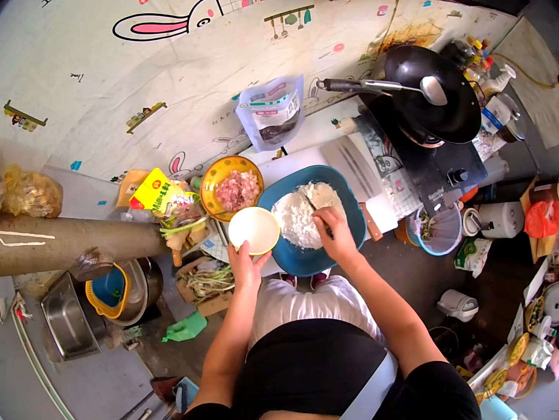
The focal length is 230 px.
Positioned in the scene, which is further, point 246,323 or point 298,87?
point 298,87

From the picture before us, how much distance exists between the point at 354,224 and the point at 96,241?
0.62 meters

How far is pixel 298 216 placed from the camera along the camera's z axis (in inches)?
24.86

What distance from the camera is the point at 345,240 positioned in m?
0.44

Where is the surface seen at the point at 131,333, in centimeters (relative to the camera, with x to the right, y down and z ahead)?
(-86.6, 70.6, 95.8)

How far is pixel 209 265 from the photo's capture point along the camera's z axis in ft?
3.79

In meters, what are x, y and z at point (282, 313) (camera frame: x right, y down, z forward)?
(0.007, 0.205, 0.418)

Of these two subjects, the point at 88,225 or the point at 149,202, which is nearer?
the point at 88,225

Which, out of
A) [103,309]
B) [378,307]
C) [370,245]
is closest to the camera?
[378,307]

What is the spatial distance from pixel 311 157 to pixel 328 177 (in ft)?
0.32

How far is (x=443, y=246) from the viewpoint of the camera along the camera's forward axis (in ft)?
2.83

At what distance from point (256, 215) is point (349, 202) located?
0.24 metres

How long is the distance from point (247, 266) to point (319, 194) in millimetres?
300

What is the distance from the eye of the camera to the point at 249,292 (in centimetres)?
42.5

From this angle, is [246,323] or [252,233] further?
[252,233]

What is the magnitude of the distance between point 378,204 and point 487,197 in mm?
1132

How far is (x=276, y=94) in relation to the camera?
0.50 meters

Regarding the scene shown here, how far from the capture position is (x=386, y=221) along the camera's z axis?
0.62 m

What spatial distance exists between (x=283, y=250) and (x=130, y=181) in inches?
18.18

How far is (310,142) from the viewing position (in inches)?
26.65

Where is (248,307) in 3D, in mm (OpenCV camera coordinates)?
(-61, 192, 414)

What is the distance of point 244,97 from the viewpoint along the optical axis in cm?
45.0

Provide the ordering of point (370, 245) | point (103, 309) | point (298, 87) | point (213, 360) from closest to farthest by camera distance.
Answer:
point (213, 360)
point (298, 87)
point (103, 309)
point (370, 245)
